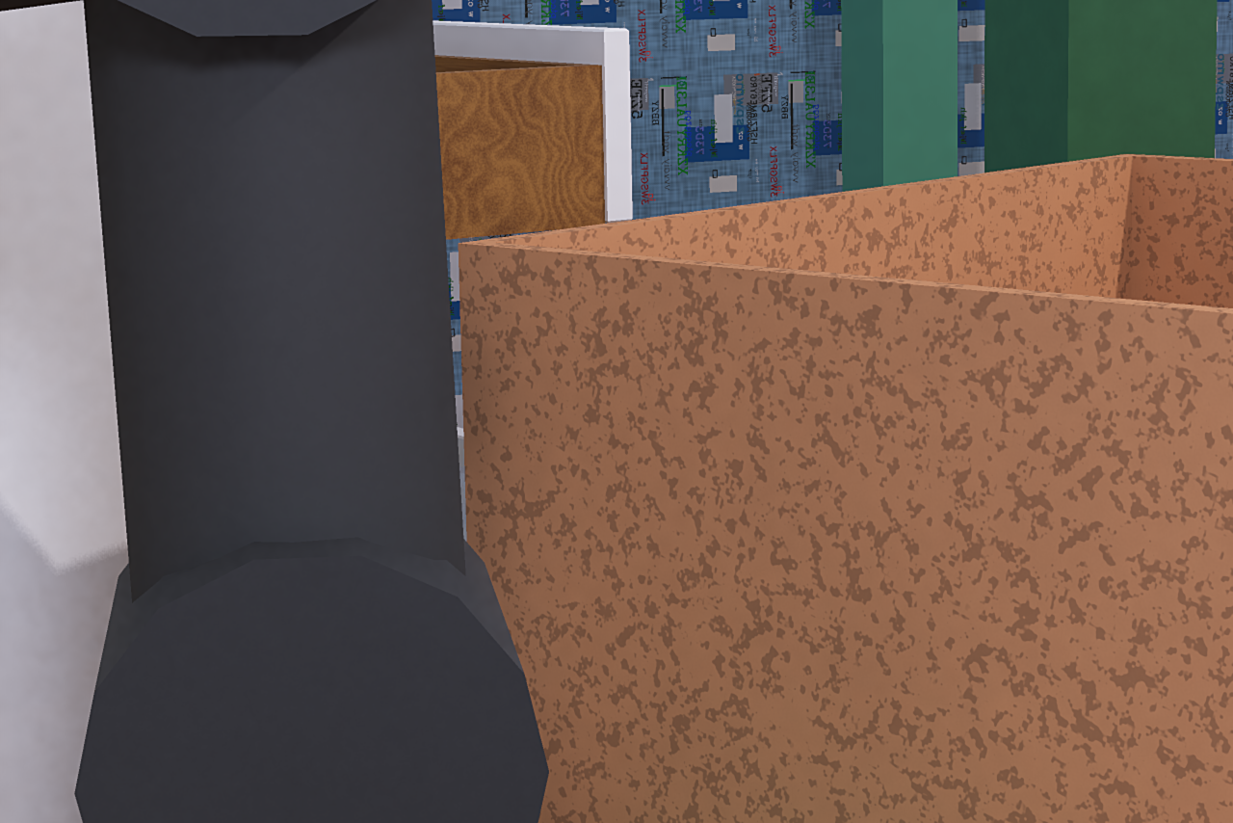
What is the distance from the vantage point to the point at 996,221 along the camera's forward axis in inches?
44.96

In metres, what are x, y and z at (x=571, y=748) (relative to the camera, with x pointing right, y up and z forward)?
(-0.015, -0.111, 0.931)

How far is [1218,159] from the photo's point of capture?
118.7cm

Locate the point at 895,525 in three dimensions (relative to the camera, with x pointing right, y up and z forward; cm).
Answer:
(8.1, -3.3, 82.5)

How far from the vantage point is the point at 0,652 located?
1012 millimetres

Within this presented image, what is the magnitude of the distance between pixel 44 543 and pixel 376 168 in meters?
0.408

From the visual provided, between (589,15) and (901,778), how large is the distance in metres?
3.393

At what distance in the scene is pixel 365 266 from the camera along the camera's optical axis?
65.1 cm

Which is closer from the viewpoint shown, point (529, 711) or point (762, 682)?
point (529, 711)

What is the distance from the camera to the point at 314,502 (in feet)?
2.145

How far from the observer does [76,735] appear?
3.386 ft

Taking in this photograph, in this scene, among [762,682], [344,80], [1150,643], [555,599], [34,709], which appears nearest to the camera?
[344,80]

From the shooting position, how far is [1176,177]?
1197mm

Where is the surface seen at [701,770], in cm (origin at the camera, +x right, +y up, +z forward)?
(2.7, -11.3, 89.2)

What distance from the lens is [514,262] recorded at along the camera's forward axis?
0.917 meters

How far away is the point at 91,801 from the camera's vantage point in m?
0.641

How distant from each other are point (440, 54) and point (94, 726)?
0.656m

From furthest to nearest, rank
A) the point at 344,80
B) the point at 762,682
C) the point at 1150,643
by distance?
the point at 762,682 → the point at 1150,643 → the point at 344,80

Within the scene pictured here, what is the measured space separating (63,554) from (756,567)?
28.8cm

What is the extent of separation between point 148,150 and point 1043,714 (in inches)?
12.17

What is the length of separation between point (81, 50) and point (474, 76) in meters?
0.174

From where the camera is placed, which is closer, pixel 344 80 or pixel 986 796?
pixel 344 80

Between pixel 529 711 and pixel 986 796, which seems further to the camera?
pixel 986 796
